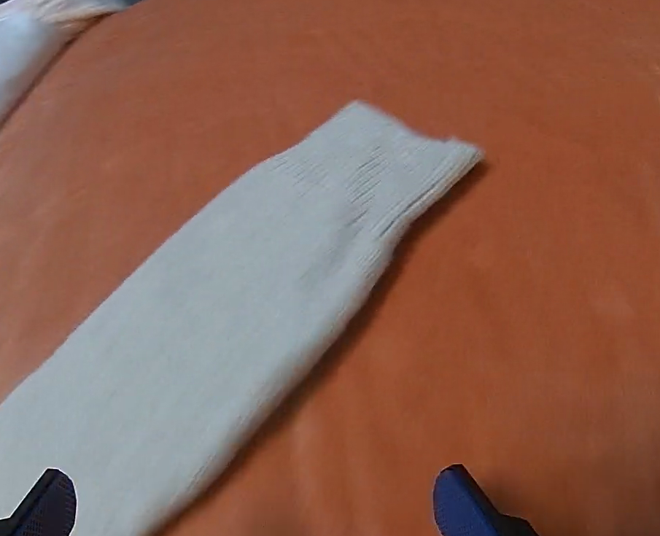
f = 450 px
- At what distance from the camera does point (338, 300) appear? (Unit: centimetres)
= 14.7
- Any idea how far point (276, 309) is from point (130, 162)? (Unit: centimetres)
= 17.7
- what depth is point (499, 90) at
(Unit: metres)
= 0.188
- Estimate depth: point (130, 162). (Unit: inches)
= 10.5
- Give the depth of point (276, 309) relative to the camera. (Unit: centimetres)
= 15.4
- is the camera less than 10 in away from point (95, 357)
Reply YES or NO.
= YES
